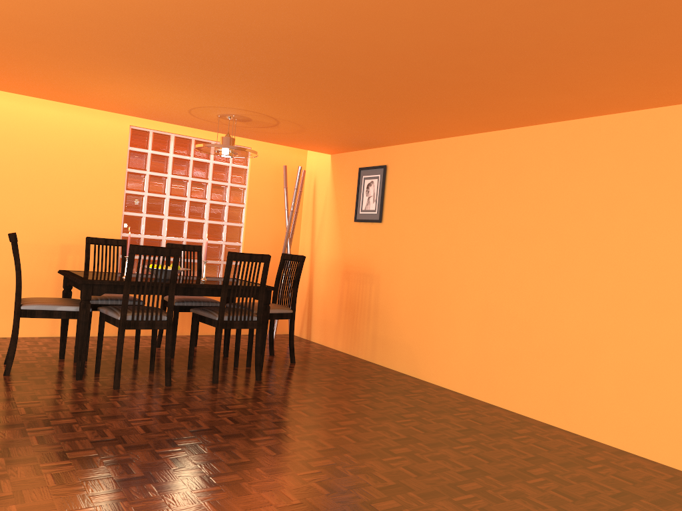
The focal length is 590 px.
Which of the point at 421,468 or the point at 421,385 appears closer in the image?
the point at 421,468

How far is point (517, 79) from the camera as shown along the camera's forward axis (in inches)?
105

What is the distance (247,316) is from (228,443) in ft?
4.06

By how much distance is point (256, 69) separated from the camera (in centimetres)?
288

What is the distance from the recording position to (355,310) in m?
4.89

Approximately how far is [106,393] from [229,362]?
115 centimetres

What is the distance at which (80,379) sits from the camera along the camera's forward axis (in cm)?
336

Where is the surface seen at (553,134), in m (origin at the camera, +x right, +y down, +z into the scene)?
(1.23, -0.70, 3.41)

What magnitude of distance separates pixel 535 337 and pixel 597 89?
143cm

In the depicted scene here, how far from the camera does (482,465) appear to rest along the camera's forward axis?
256 cm

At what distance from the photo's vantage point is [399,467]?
244 centimetres

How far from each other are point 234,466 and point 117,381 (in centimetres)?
125

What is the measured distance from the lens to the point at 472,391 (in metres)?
3.79

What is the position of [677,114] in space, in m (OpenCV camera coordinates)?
(1.62, -0.68, 2.84)

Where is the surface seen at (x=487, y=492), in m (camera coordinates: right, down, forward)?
(0.56, 0.91, 2.27)

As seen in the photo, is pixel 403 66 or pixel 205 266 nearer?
pixel 403 66

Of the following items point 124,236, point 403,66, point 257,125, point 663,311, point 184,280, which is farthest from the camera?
point 124,236

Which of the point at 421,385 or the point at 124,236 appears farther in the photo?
the point at 124,236

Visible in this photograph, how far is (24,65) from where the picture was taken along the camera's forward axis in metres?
3.19

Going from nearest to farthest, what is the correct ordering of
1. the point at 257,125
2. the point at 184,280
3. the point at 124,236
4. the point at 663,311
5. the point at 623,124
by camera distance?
the point at 663,311, the point at 623,124, the point at 184,280, the point at 257,125, the point at 124,236

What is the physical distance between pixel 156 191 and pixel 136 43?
2418 mm

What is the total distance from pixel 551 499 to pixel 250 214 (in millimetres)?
3792

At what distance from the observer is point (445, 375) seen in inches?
157
